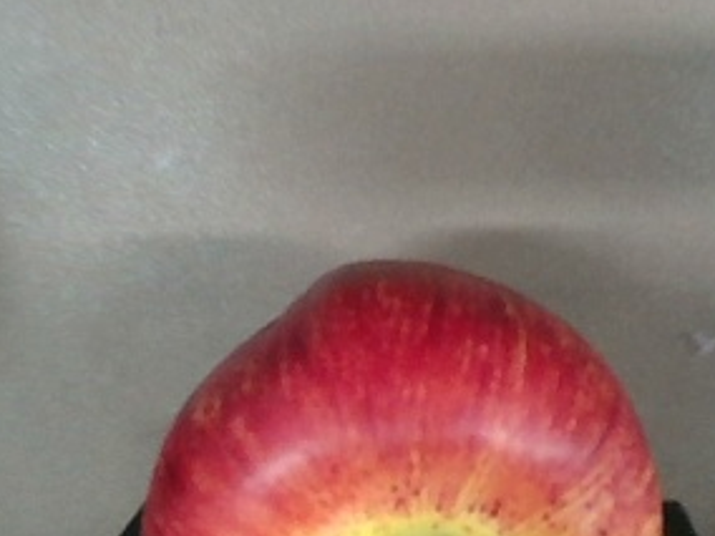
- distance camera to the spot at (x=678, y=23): 184 mm.
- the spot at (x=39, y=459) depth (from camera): 204 mm.
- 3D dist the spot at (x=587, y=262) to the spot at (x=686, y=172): 27 mm.
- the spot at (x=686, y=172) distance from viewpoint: 189 mm.
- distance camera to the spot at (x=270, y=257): 196 mm.
